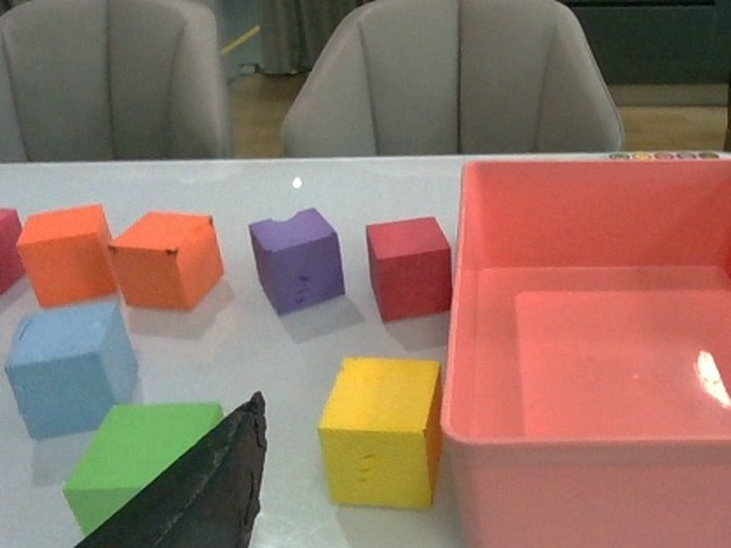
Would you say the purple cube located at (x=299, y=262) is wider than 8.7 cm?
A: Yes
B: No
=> B
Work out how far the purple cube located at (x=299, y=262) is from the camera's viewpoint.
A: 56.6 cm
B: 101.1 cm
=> A
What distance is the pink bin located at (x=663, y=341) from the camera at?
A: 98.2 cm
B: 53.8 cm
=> B
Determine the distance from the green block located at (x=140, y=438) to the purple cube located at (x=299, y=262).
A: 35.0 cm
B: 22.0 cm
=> B
